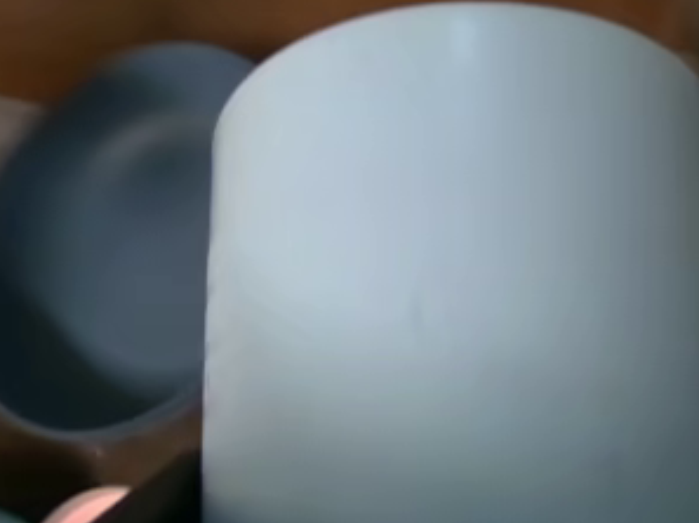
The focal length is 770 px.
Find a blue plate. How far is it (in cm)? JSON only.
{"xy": [83, 283], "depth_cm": 41.9}
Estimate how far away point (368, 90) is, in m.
0.08
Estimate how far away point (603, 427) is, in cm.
7.3
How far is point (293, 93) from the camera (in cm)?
8.5
